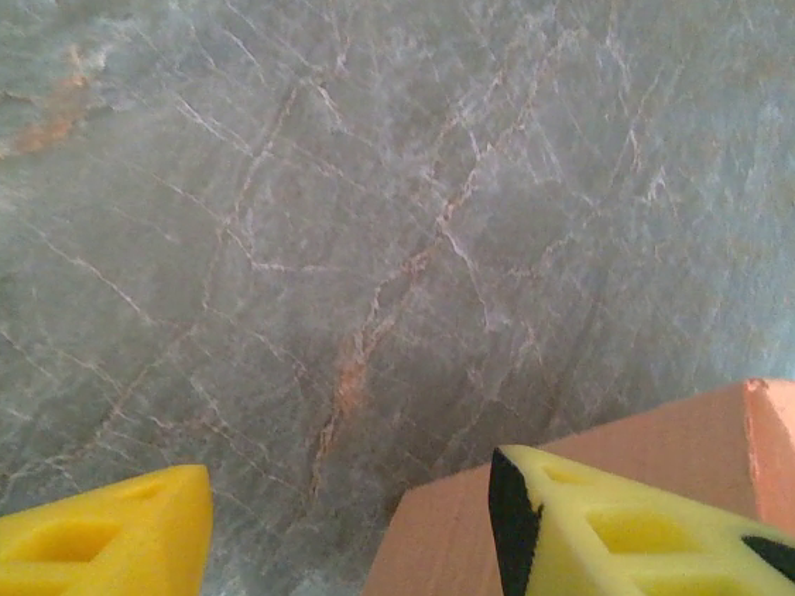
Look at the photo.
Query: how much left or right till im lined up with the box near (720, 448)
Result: right 65 millimetres
